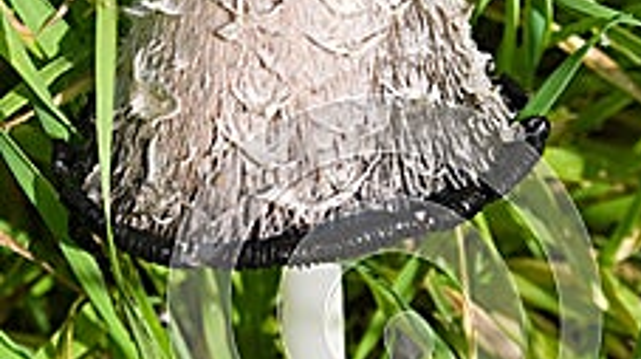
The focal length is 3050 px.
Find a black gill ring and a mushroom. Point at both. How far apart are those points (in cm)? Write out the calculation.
Black gill ring: at (314, 236), depth: about 48.3 cm
Mushroom: at (306, 122), depth: about 47.9 cm
Offset in the image plane: about 1.8 cm
Depth offset = 48.3 - 47.9 = 0.4 cm
Total distance = sqrt(offset in the image plane^2 + depth offset^2) = sqrt(1.8^2 + 0.4^2) = 1.8 cm
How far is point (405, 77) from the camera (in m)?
0.49
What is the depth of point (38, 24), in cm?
54.6
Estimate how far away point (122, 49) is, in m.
0.51
